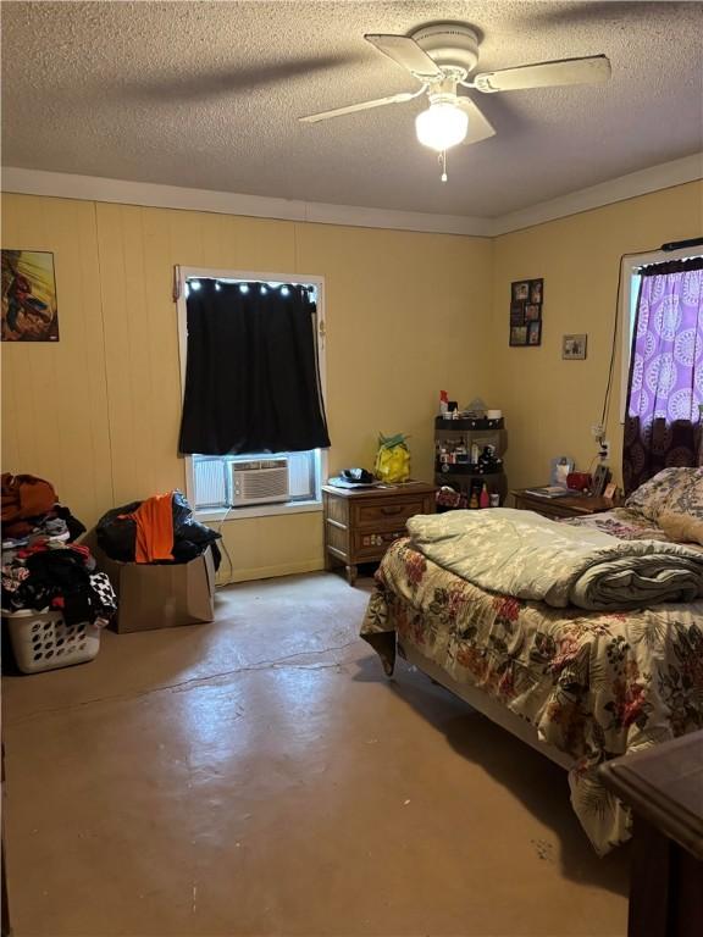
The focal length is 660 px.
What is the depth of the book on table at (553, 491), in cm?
427.3
